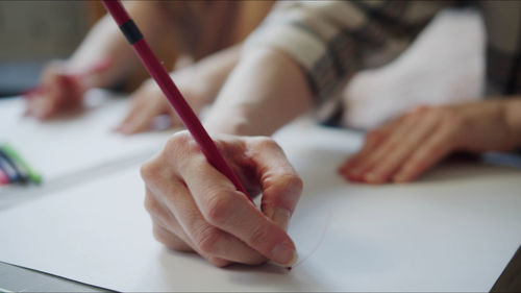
### What's the distance to the red pen seen at (73,76) from the camera position?
67.6 centimeters

### What distance is the spot at (477,144) from the camera at?
44.9 centimeters

### Depth-wise, how much farther is the spot at (20,38) than the spot at (403,177)?
34.3 centimeters

